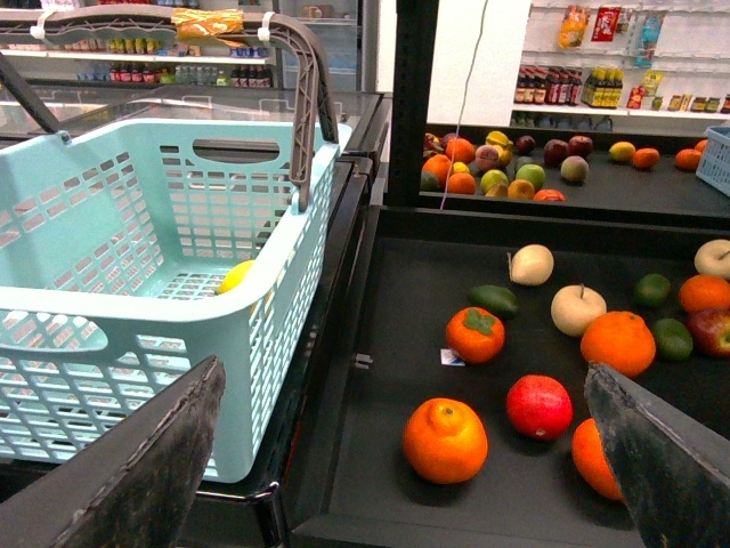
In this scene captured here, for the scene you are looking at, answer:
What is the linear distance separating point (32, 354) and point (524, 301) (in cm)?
75.8

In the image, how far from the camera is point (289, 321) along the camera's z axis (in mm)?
397

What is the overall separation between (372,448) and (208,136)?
425mm

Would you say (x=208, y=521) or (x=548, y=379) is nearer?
(x=208, y=521)

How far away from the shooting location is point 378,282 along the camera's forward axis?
2.890 feet

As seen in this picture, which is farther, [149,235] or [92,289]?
[149,235]

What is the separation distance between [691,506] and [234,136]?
1.810 ft

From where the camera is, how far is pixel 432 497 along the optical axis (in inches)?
19.77

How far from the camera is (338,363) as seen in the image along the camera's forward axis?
57.5cm

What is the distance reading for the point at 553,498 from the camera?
50.4 centimetres

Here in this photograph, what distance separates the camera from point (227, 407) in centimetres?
27.8

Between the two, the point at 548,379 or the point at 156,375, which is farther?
the point at 548,379

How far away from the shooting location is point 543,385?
1.858 ft

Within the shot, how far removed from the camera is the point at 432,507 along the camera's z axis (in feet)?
1.61

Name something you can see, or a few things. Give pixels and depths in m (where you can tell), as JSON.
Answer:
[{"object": "lemon", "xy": [236, 277]}, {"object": "teal basket", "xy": [138, 287], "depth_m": 0.540}]

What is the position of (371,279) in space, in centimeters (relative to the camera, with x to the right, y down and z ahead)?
(1.3, 0.1, 85.7)

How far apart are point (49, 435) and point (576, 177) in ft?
4.74

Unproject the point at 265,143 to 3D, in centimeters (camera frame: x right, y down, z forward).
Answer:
(-11.8, -16.2, 54.3)
